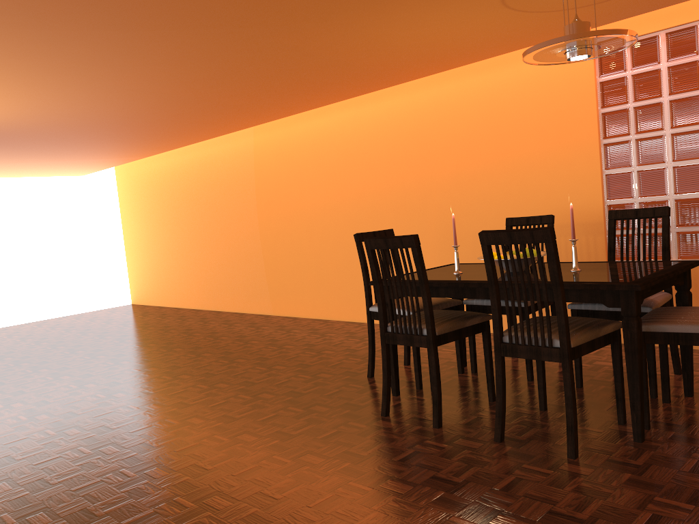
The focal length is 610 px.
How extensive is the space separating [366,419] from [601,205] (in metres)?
1.94

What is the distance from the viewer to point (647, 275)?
2222 mm

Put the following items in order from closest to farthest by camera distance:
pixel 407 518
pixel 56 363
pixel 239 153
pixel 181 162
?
pixel 407 518
pixel 56 363
pixel 239 153
pixel 181 162

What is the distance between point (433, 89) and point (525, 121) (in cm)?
77

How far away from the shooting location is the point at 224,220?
20.6ft

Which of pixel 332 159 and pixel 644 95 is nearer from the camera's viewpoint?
pixel 644 95

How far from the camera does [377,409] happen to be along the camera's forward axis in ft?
9.15

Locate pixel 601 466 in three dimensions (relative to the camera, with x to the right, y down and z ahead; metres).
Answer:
(0.83, 0.68, 2.00)

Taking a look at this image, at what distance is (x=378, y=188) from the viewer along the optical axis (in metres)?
4.74

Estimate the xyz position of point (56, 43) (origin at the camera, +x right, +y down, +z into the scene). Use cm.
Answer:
(-120, -89, 247)

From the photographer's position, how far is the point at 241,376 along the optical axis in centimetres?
363

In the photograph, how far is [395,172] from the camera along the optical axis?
460 centimetres

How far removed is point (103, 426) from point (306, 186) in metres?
2.92

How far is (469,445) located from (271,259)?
3806mm

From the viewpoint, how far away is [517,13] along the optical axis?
2.67 meters

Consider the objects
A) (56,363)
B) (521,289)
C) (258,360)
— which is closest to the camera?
(521,289)

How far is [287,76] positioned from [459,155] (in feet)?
4.52

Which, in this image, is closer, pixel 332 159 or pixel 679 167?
pixel 679 167

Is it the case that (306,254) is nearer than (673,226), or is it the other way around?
(673,226)

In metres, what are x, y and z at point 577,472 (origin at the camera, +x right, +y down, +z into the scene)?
(0.74, 0.69, 1.97)

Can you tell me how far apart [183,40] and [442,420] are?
1.96 m

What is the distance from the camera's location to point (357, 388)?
3.16m

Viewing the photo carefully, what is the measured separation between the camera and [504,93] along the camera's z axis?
3880 millimetres
